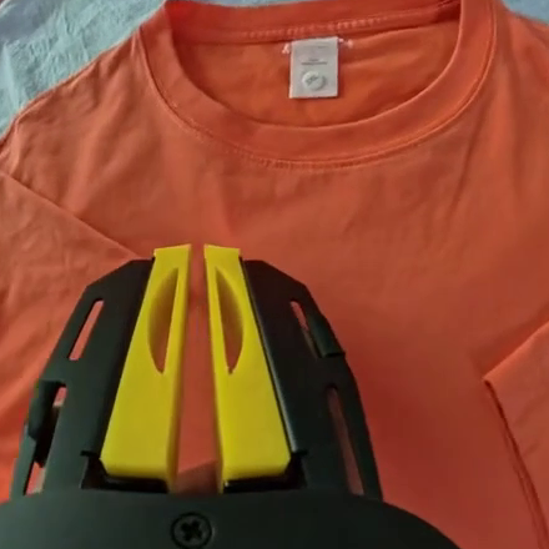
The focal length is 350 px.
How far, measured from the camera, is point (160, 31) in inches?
6.91

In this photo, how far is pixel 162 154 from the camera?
0.17 meters

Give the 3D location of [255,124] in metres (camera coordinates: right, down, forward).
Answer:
(-0.007, -0.073, 0.162)

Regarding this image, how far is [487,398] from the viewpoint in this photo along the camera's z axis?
0.12 metres

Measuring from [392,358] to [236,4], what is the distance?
0.717 ft

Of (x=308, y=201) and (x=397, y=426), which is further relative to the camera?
(x=308, y=201)

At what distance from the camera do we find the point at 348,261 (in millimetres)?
141

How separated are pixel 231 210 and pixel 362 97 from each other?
0.278 ft

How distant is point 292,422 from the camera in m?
0.07

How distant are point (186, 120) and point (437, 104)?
0.410ft

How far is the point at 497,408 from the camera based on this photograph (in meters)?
0.12

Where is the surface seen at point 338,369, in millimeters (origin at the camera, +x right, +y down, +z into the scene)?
(16, 22, 82)

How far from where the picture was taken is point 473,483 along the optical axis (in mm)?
113

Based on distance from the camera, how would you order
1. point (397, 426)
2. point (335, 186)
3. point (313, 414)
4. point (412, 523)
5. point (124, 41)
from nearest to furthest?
1. point (412, 523)
2. point (313, 414)
3. point (397, 426)
4. point (335, 186)
5. point (124, 41)

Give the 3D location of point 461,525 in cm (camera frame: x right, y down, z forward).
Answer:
(8.0, 9.8, 11.0)

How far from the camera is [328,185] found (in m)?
0.15

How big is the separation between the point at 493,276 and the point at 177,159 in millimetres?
152

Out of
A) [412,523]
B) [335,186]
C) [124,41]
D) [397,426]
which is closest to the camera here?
[412,523]

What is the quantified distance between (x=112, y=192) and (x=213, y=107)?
7.0 centimetres

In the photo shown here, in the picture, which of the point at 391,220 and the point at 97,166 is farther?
the point at 97,166

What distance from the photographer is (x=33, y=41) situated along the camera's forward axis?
0.770 feet

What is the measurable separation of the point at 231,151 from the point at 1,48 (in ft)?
1.06
